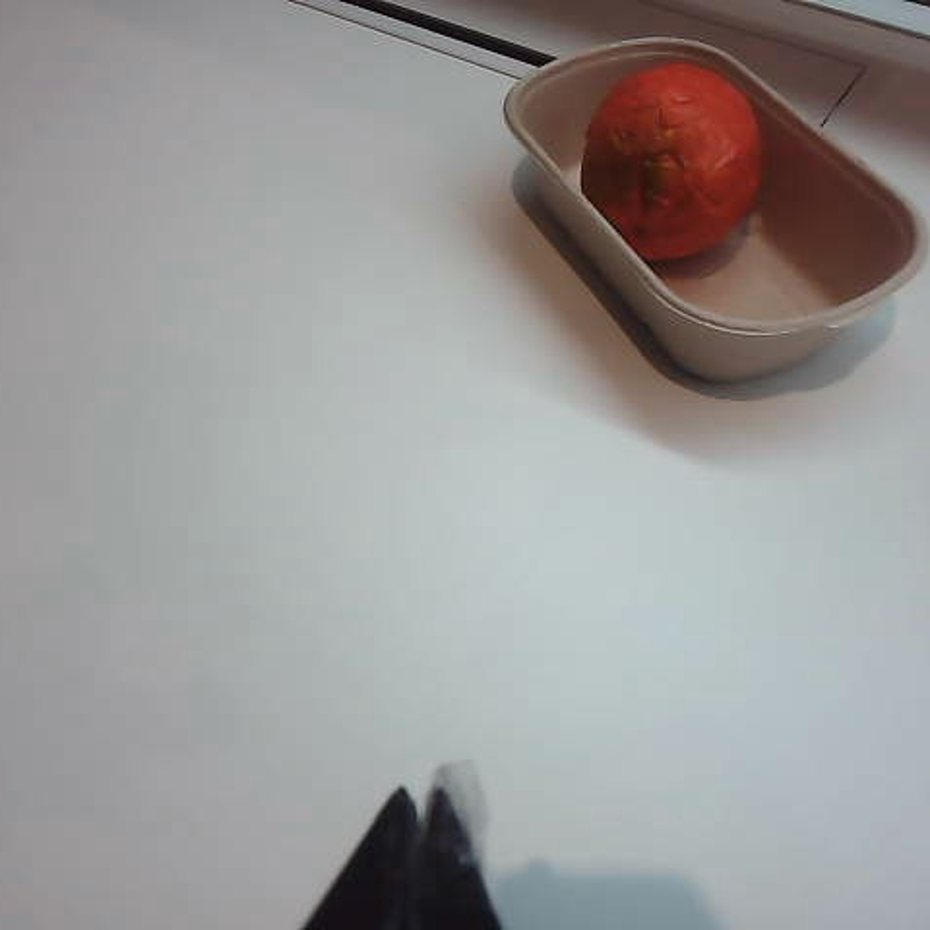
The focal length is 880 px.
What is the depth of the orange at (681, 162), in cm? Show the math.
True span ≈ 7.5 cm
Opposite edges: (610, 91), (741, 223)
Apparent span = √((741 - 610)² + (223 - 91)²) = 186 px
Depth = focal length × true span / apparent span = 880 × 7.5 / 186 = 35.5 cm
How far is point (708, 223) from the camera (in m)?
0.354
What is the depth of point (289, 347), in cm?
36.6
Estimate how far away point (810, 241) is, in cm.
37.9
